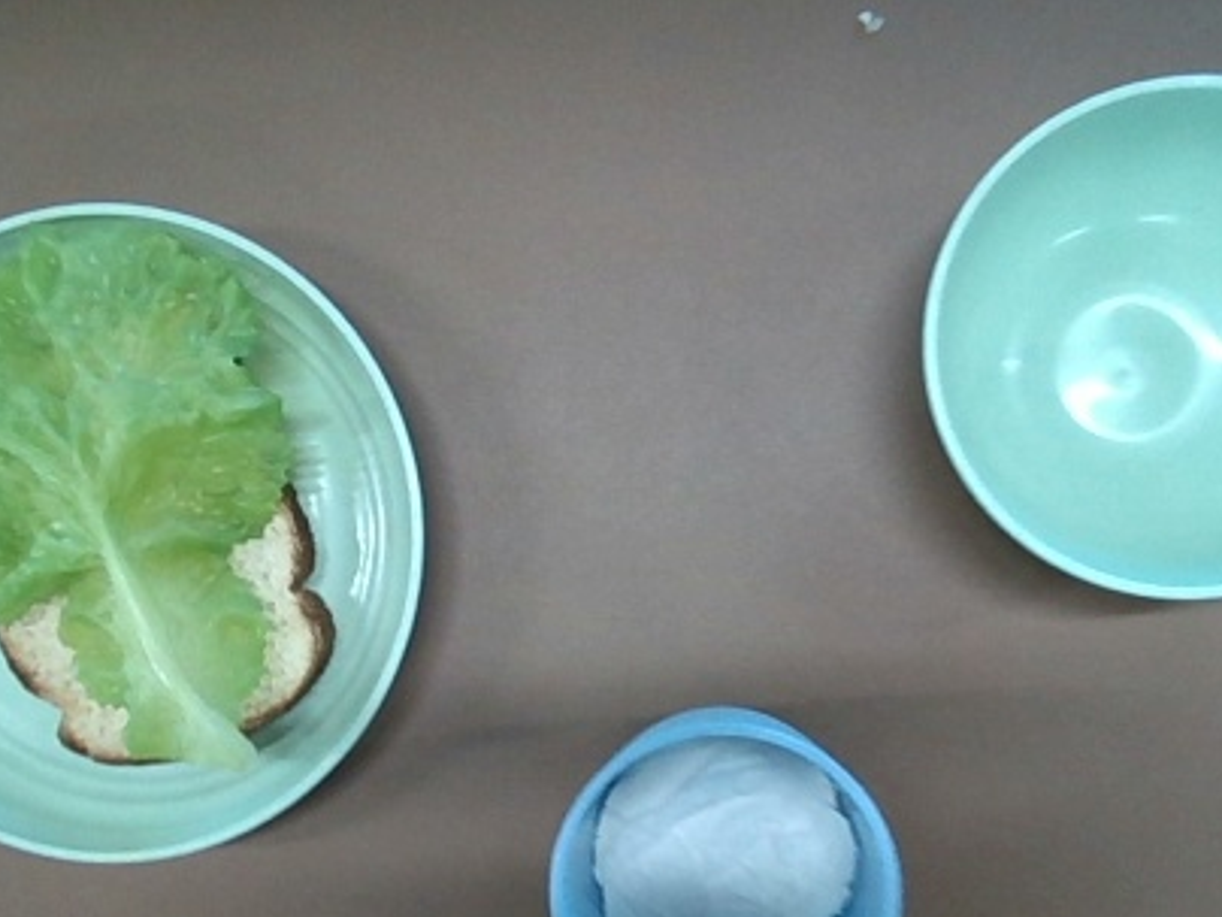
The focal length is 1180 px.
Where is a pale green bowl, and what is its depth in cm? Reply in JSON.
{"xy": [1199, 307], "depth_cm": 33.9}
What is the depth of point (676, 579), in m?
0.37
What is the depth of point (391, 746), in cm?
37.6
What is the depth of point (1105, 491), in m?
0.34
